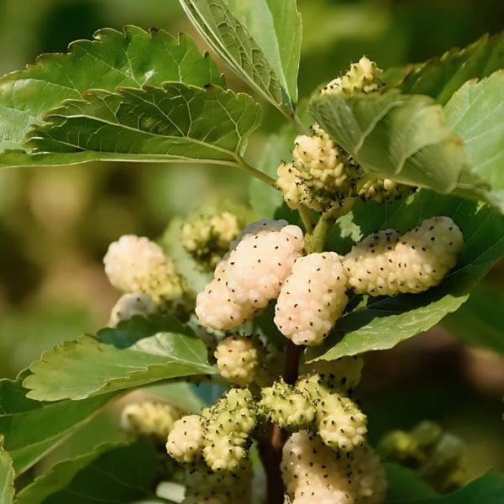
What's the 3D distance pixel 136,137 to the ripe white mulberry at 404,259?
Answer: The 3D distance between pixel 136,137 and the ripe white mulberry at 404,259 comes to 5.9 centimetres.
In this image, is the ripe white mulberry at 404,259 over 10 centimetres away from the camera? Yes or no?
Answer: yes
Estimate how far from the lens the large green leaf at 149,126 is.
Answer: The distance between the lens and the large green leaf at 149,126 is 29.1 centimetres.
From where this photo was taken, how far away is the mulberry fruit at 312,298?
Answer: The mulberry fruit at 312,298 appears at a camera distance of 28.6 centimetres.
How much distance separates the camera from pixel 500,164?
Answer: Along the camera's viewing axis, pixel 500,164 is 26.9 centimetres out.
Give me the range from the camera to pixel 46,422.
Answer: Judging by eye, pixel 46,422 is 32.7 centimetres from the camera.
